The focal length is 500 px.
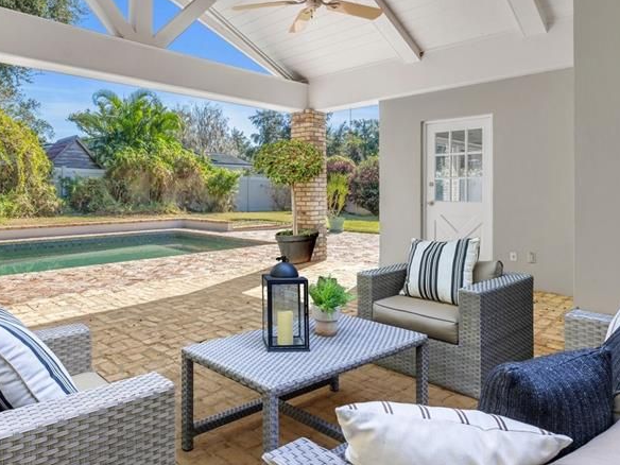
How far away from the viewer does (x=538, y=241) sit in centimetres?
591

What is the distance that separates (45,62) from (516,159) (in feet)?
17.0

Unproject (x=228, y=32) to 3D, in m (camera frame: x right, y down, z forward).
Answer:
(-1.13, -2.75, 6.62)

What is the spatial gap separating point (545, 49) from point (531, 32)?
0.23 metres

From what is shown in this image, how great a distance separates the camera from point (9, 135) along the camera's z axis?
36.0 feet

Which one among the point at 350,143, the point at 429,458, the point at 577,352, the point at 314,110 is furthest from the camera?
the point at 350,143

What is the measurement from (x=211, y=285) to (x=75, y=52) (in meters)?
2.84

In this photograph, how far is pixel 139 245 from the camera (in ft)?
35.4

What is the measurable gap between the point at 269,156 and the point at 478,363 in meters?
4.51

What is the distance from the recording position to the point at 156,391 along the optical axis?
1.40 meters

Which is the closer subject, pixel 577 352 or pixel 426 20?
pixel 577 352

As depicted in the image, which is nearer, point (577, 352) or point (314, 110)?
point (577, 352)

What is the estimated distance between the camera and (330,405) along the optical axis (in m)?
2.75

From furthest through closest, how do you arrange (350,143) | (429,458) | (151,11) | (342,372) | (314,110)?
(350,143), (314,110), (151,11), (342,372), (429,458)

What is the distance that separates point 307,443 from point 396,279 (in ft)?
7.50

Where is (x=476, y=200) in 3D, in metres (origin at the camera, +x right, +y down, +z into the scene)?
(2.01, -0.42, 6.40)

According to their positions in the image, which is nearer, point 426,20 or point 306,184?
point 426,20

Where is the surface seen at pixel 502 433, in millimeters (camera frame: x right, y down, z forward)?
(346, 365, 985)

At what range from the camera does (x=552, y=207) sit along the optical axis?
5794mm

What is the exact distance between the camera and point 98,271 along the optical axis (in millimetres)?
6314

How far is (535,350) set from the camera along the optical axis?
3707 mm

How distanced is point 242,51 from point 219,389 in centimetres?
531

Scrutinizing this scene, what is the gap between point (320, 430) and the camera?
227 centimetres
